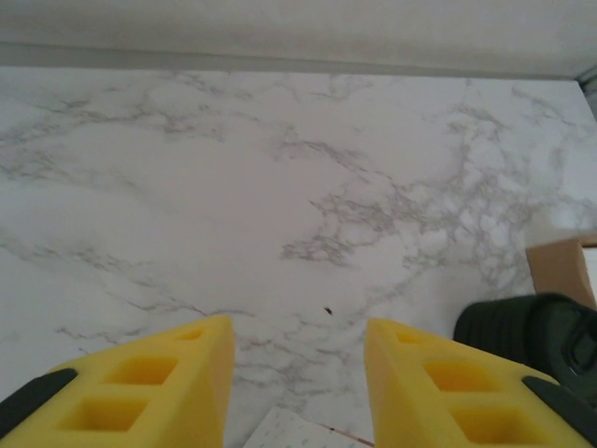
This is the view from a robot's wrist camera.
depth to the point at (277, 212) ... 297 millimeters
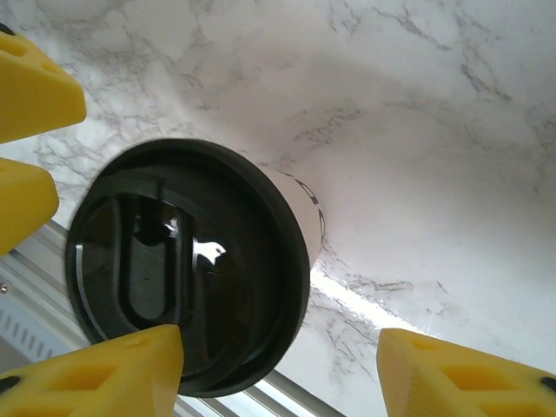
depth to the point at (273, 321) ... 102 millimeters
